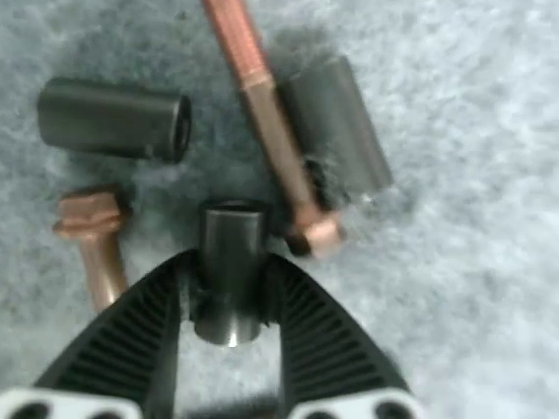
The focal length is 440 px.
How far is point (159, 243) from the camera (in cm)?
12.4
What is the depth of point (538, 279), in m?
0.119
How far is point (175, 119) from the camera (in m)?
0.104
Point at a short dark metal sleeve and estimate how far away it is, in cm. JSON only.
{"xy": [119, 120], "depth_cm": 10.4}
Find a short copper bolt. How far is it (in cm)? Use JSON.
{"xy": [93, 217], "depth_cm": 11.1}
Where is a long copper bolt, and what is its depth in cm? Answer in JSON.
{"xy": [316, 226], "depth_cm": 10.8}
